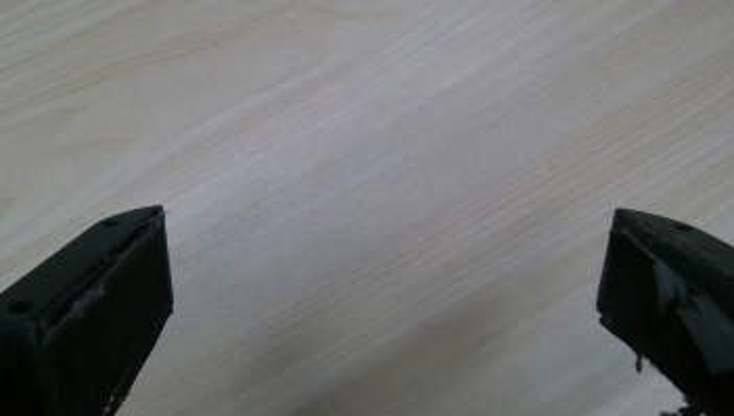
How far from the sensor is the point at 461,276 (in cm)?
13.3

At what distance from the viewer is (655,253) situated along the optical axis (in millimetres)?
80

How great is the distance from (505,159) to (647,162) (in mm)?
44

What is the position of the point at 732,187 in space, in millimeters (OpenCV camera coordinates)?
(110, -6, 142)

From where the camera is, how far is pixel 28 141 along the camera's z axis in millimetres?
148

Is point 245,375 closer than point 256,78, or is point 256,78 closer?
point 245,375

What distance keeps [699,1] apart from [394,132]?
4.75 inches

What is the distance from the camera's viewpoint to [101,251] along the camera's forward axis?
0.070m

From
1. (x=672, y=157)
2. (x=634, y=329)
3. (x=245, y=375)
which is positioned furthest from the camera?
(x=672, y=157)

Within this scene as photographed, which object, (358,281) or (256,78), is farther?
(256,78)

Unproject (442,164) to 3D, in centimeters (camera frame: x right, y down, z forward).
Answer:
(2.4, -1.4, 14.5)

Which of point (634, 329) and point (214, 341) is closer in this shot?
point (634, 329)

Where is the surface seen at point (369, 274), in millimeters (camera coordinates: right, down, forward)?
(0, 20, 133)

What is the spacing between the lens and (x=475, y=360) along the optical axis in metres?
0.126

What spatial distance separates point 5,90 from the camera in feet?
0.505

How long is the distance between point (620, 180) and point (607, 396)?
0.063 meters

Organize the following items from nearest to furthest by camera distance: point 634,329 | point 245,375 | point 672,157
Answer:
point 634,329 < point 245,375 < point 672,157

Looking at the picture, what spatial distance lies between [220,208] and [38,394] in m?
0.087

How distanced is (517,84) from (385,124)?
47mm

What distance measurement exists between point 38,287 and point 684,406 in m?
0.147

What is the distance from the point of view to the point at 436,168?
0.144 metres

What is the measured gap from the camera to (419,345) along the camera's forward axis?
12.7 cm

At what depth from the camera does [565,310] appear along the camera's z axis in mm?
130
